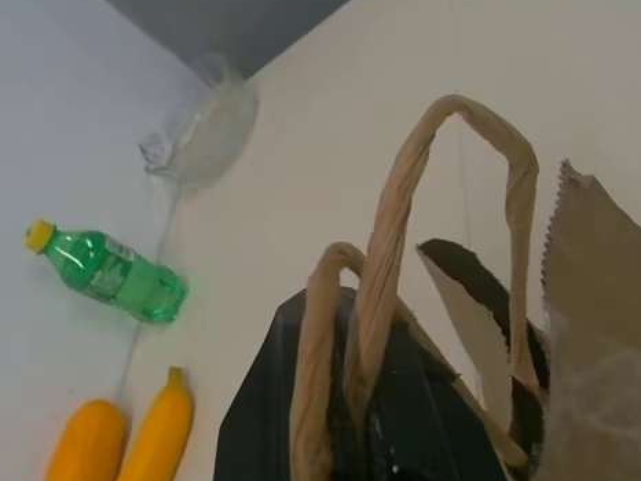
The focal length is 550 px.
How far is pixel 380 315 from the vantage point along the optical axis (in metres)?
0.07

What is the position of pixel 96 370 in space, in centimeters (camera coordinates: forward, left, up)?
(53.0, 22.5, -13.1)

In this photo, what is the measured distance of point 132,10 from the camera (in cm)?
71.8

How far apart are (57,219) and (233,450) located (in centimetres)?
56.6

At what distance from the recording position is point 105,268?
484 mm

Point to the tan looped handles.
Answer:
[396, 268]

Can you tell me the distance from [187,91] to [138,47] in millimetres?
87

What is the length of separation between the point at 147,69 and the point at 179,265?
30.1 centimetres

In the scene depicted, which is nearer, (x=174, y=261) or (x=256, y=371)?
(x=256, y=371)

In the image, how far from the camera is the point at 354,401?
6.4 centimetres

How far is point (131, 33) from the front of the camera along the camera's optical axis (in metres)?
0.73

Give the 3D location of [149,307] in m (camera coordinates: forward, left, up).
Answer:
(0.523, 0.168, -0.066)

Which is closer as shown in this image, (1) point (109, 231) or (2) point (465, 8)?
(2) point (465, 8)

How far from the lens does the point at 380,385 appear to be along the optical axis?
64mm

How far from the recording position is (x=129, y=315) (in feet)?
1.91

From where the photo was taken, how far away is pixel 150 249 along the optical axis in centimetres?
63.3

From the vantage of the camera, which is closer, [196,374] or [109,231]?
[196,374]
